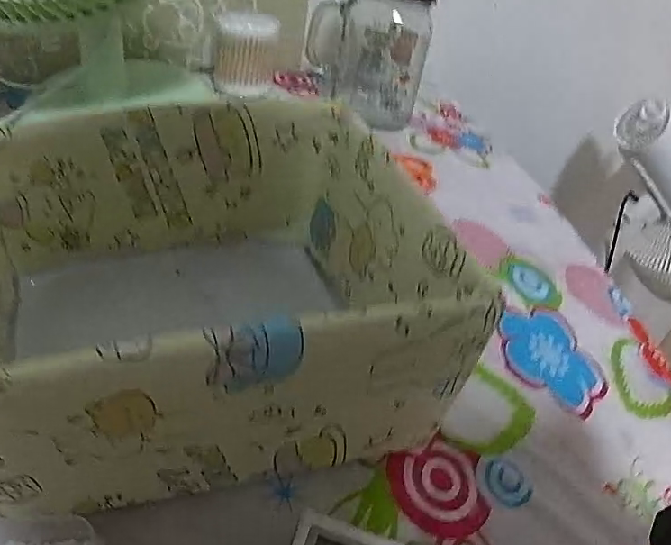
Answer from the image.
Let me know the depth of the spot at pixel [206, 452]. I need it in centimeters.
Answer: 18.0
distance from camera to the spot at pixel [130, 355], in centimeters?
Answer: 13.6
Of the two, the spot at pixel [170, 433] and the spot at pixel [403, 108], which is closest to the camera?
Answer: spot at pixel [170, 433]
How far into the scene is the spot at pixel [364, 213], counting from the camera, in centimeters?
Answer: 26.6
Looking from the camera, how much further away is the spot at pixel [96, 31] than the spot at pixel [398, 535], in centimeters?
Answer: 16.2
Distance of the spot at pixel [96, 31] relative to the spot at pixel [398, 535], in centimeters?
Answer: 40.1
